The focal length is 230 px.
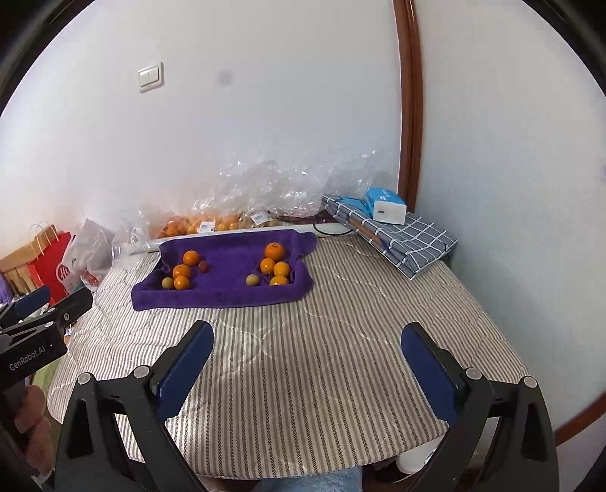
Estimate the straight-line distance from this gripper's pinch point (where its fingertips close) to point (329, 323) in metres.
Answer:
0.254

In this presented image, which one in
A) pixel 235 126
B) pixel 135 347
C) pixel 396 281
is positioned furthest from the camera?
pixel 235 126

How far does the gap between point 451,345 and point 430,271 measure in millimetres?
203

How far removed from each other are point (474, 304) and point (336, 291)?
29.1cm

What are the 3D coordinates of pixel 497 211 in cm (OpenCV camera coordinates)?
(42.0, -10.2, 38.1)

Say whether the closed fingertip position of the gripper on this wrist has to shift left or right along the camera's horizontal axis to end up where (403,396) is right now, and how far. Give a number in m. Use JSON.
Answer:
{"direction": "right", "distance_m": 0.128}

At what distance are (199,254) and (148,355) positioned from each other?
0.957ft

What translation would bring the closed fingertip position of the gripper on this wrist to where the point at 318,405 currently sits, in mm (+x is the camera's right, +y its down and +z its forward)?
(13, 152, 125)

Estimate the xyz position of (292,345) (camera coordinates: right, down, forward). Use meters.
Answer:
(-0.022, 0.134, 0.336)

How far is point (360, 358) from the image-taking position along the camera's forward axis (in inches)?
12.19

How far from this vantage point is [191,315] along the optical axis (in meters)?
0.385

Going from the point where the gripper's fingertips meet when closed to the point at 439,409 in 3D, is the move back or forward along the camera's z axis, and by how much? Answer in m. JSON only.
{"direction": "back", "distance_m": 0.066}

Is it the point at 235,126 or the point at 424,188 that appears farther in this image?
the point at 424,188

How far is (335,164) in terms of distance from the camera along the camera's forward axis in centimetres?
67.9

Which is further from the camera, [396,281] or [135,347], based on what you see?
[396,281]

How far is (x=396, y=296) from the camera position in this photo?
414 mm

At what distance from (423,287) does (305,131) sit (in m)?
0.531

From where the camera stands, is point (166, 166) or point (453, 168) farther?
point (166, 166)

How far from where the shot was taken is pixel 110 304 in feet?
1.294

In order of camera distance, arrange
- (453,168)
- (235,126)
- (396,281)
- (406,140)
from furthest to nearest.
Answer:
(406,140) → (235,126) → (453,168) → (396,281)

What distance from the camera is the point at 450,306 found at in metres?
0.378

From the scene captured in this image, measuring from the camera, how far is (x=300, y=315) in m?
0.387

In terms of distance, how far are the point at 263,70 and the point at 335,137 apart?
0.305m

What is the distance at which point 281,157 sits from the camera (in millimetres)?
654

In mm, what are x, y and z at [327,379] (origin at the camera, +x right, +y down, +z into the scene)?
(27, 166, 286)

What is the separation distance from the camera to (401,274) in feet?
1.528

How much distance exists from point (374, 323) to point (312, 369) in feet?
0.438
